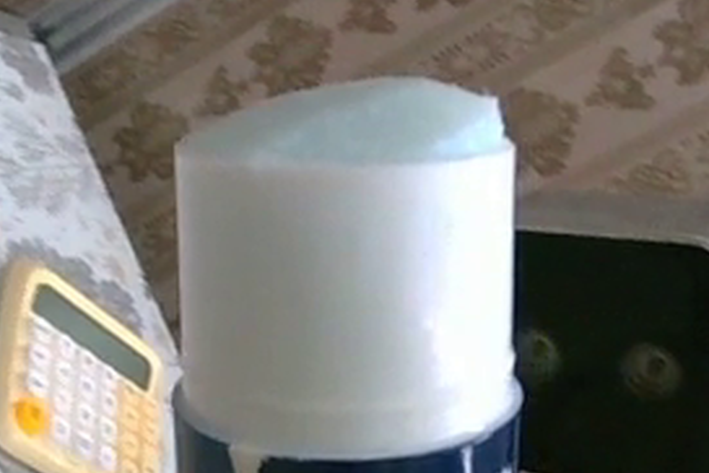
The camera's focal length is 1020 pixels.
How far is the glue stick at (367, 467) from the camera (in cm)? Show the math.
Actual size ≈ 2.2 cm
Edges: (180, 467), (515, 467)
Size in pixels = 515 − 180 = 335 px
Depth = focal length × actual size ÷ size in pixels = 1020 × 2.2 ÷ 335 = 6.7 cm
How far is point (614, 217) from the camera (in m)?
0.154
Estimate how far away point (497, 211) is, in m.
0.065
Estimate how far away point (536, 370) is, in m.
0.158
